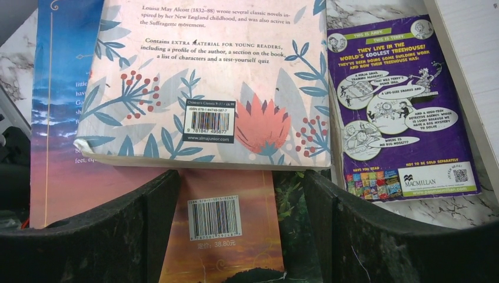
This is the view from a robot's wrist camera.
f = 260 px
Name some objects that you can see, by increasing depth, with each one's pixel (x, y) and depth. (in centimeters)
1. pink floral book: [215, 84]; 13.3 cm
2. orange and blue book: [225, 226]; 14.5 cm
3. white rectangular object: [213, 217]; 14.6 cm
4. white rectangular object: [465, 30]; 22.8 cm
5. white rectangular object: [454, 177]; 24.7 cm
6. purple book: [399, 118]; 26.5 cm

